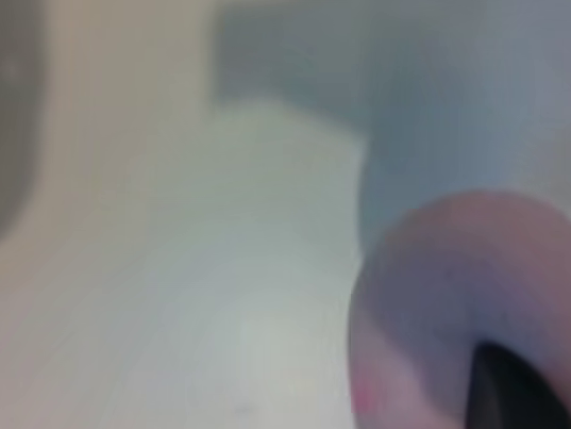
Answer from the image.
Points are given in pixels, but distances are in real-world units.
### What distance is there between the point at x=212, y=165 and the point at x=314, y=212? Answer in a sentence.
I get 28 mm.

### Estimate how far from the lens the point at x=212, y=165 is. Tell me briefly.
About 138 mm.

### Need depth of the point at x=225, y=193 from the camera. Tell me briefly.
Approximately 139 mm.

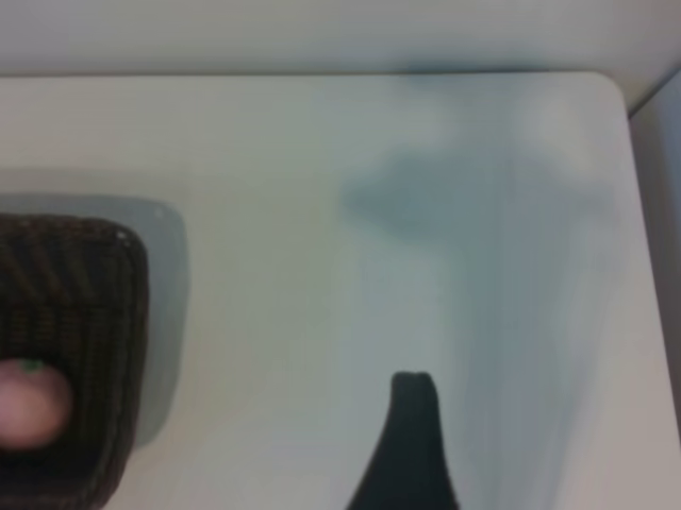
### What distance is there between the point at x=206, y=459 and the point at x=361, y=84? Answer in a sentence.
I get 353 mm.

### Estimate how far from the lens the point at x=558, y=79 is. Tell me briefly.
About 517 mm.

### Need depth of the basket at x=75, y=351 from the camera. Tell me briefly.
Approximately 458 mm.

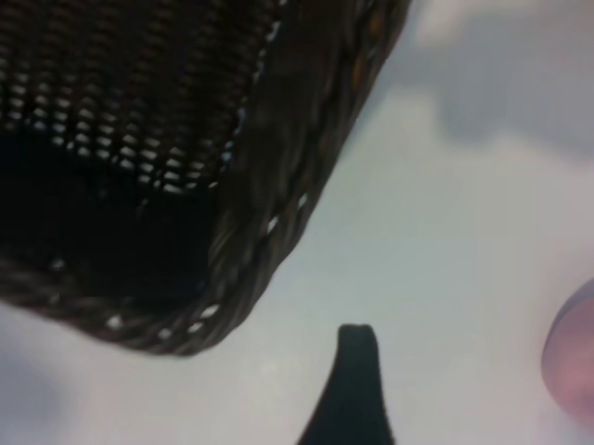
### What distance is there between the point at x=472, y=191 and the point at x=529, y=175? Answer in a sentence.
I get 28 mm.

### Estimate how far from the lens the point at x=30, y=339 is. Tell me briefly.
About 272 mm.

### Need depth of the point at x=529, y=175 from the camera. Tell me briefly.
Approximately 239 mm.

